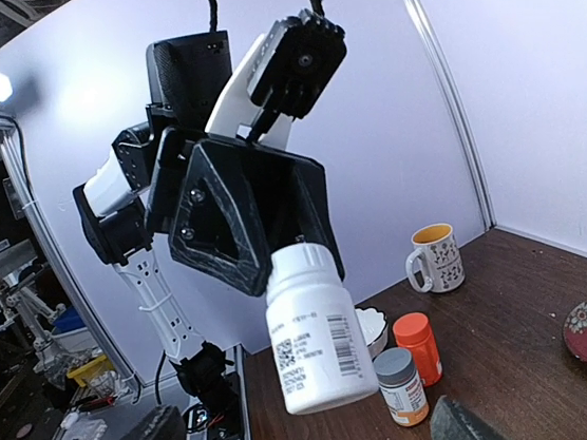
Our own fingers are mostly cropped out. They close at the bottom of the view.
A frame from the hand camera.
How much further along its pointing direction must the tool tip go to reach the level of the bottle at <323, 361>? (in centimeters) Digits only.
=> 1.8
